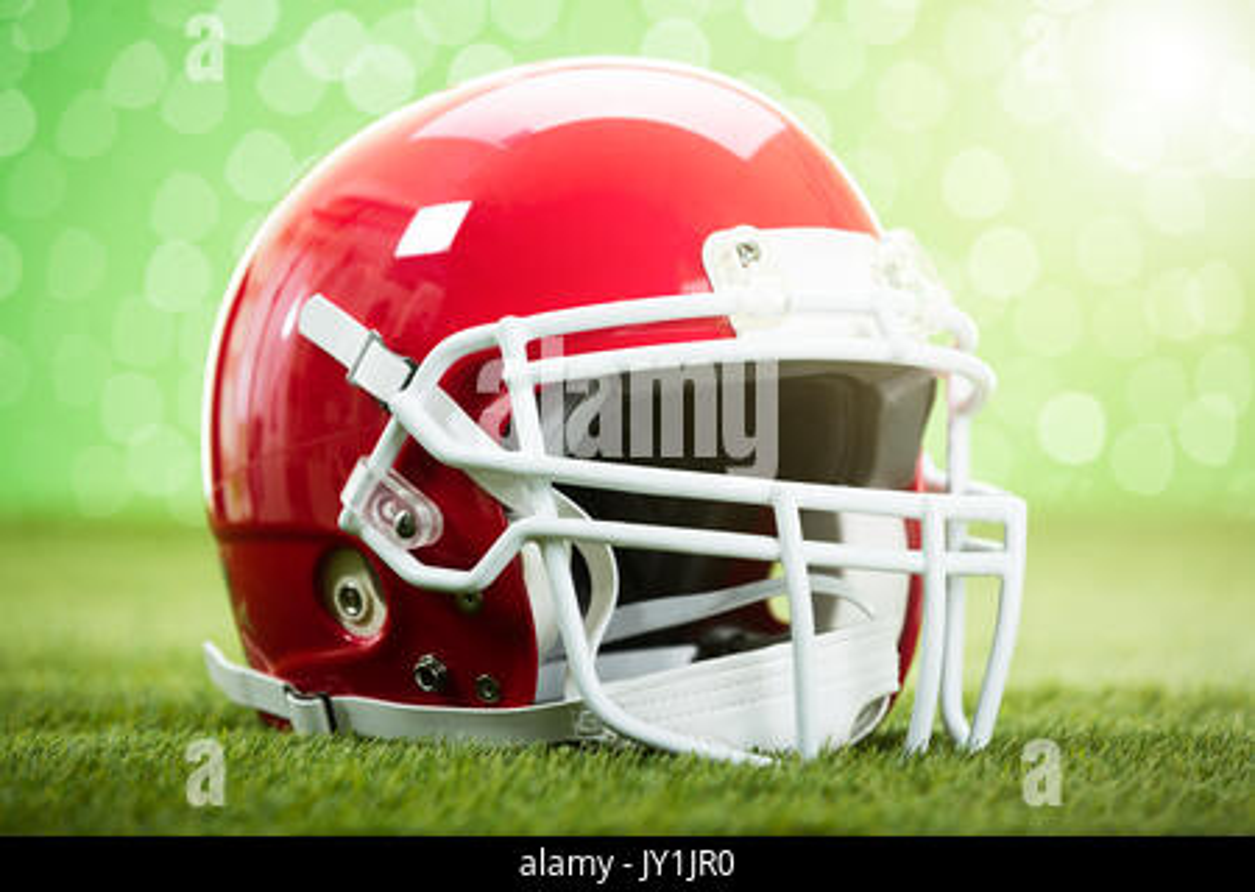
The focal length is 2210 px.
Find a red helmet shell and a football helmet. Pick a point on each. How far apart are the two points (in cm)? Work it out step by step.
Red helmet shell: pixel (511, 252), depth: about 82.2 cm
Football helmet: pixel (595, 433), depth: about 85.3 cm
Difference across the image: about 7.4 cm
Depth difference = 85.3 - 82.2 = 3.1 cm
Distance = sqrt(difference across the image^2 + depth difference^2) = sqrt(7.4^2 + 3.1^2) = 8.0 cm
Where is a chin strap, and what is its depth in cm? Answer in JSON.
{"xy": [656, 695], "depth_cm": 81.1}
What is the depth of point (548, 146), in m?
0.84
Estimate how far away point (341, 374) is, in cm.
84.0
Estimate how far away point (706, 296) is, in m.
0.80
